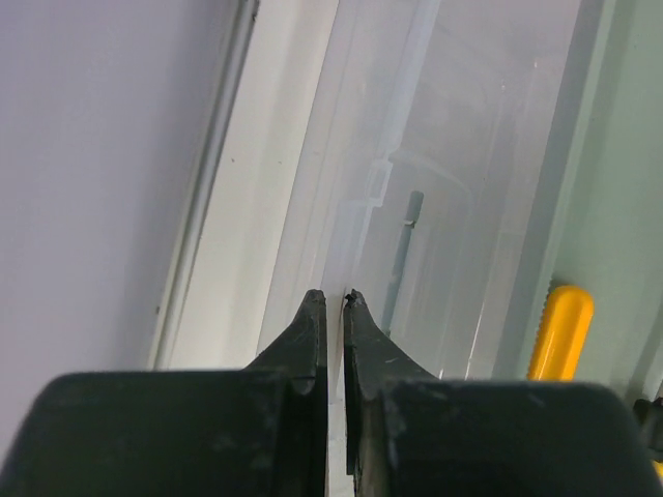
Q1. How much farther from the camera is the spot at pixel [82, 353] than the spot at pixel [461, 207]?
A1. 11.9 centimetres

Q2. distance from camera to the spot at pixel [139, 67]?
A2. 38.8 centimetres

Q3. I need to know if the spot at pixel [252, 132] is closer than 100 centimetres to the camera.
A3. Yes

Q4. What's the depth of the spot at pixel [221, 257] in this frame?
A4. 44.4 centimetres

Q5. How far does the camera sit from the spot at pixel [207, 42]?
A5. 46.7 centimetres

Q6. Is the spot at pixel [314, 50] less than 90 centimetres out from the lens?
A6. Yes

